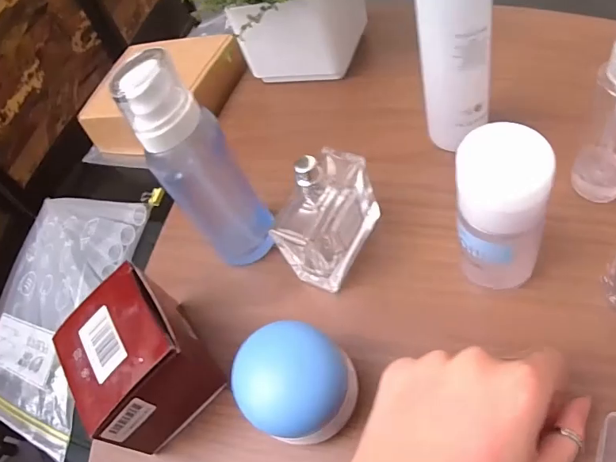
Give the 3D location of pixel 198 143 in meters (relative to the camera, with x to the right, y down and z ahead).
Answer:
(-0.064, -0.049, 0.270)

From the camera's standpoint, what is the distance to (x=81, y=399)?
0.828ft

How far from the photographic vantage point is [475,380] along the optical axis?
174 millimetres

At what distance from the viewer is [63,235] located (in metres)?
0.42

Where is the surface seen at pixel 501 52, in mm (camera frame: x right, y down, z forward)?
(153, -155, 370)

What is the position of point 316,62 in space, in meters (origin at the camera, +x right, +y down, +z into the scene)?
(0.000, -0.141, 0.396)

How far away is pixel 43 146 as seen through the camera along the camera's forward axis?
104.7cm

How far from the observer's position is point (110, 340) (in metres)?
0.26

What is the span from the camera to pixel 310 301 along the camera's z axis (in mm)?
319

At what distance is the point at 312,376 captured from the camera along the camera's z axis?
239 millimetres

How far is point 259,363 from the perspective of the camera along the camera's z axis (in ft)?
0.81

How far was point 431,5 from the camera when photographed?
0.848ft
